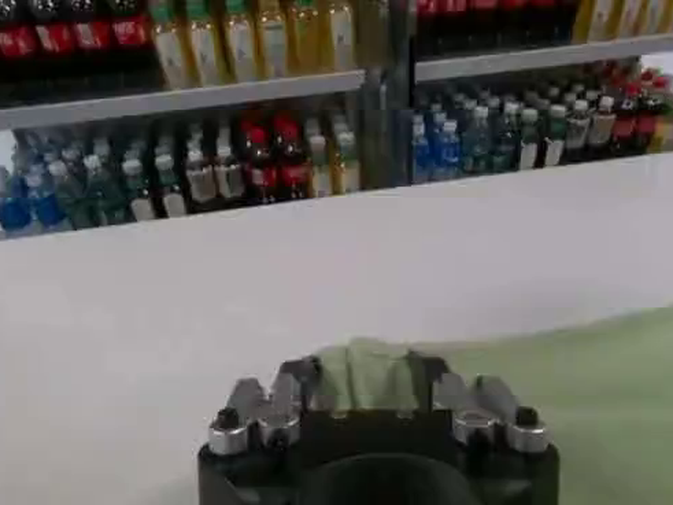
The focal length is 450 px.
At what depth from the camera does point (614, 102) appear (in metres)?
1.19

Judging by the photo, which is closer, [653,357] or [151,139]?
[653,357]

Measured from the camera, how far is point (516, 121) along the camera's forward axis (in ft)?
3.70

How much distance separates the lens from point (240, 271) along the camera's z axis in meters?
0.31

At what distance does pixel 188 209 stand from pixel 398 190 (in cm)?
81.9

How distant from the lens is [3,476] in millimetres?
191

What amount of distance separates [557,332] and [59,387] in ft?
0.86

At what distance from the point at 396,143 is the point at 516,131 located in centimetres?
34.7

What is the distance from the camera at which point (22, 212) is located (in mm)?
1014

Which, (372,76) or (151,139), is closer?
(372,76)

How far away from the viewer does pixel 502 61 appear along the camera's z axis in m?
1.04

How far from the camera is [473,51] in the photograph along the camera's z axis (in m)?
1.05

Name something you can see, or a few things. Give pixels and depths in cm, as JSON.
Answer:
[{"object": "shirt", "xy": [636, 397], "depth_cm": 20.8}]

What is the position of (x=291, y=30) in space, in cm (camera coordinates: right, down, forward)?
(-9.7, -47.3, 96.8)

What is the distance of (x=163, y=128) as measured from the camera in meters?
1.19

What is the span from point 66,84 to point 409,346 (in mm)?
992

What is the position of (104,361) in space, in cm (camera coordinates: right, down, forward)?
(-12.6, 5.9, 24.4)

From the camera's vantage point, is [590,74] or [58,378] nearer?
[58,378]
